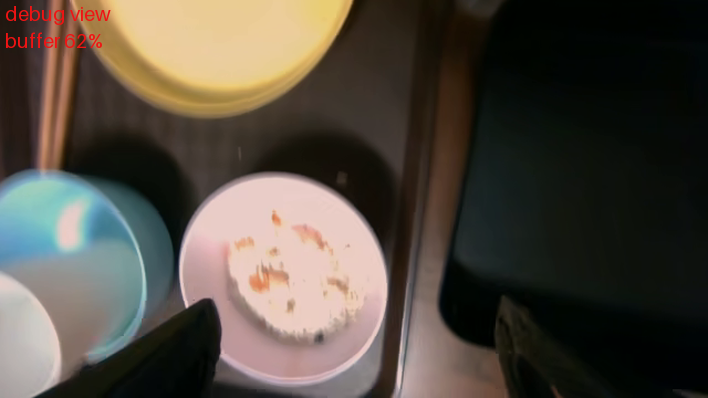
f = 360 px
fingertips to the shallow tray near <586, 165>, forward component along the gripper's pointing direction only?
12.6cm
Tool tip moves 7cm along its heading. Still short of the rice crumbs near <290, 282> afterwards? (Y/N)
Y
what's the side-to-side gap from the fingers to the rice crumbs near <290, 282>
left 4.0cm
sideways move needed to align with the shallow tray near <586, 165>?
right 13.7cm
